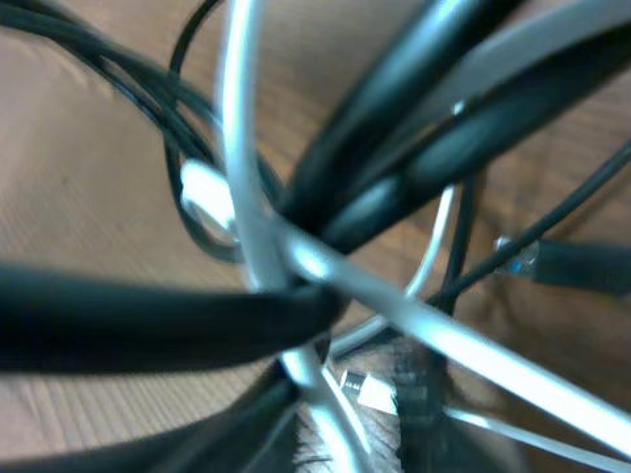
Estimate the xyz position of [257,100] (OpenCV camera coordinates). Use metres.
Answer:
(-0.036, -0.084, 0.264)

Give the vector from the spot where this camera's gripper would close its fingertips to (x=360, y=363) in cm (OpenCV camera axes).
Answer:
(1.4, 1.4, 6.8)

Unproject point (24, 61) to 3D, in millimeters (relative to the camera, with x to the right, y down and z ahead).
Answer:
(-353, -213, 525)

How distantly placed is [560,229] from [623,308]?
3.2 cm

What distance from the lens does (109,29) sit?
1.418ft

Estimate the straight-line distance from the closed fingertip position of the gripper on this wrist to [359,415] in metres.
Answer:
0.068

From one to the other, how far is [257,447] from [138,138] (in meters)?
0.296

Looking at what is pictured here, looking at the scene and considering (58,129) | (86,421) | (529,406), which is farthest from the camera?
(58,129)

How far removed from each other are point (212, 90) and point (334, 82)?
10.1 cm

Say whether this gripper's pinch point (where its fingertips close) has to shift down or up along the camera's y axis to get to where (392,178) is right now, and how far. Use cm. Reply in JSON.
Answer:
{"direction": "up", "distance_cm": 4.3}

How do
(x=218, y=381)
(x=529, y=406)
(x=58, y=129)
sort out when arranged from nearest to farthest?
(x=529, y=406) → (x=218, y=381) → (x=58, y=129)

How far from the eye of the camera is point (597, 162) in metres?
0.149

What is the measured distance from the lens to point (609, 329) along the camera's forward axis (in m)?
0.128

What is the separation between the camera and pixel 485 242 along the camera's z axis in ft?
0.518

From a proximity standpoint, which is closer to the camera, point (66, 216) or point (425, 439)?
point (425, 439)

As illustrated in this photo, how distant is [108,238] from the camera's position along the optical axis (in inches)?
11.04

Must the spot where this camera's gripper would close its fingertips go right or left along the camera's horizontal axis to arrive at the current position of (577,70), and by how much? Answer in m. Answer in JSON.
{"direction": "right", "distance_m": 0.031}

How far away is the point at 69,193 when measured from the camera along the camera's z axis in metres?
0.332

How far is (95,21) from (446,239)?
1.566 feet

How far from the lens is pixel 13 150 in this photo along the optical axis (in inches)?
16.60

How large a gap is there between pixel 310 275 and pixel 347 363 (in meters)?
0.101

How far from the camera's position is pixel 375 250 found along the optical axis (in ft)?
0.590

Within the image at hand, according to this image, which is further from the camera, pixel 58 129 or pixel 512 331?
pixel 58 129

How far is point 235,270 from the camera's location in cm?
21.5

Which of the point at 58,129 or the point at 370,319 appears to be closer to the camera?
the point at 370,319

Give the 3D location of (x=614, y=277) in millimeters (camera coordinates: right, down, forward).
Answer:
(96, 13, 133)

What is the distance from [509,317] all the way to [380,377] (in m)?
0.051
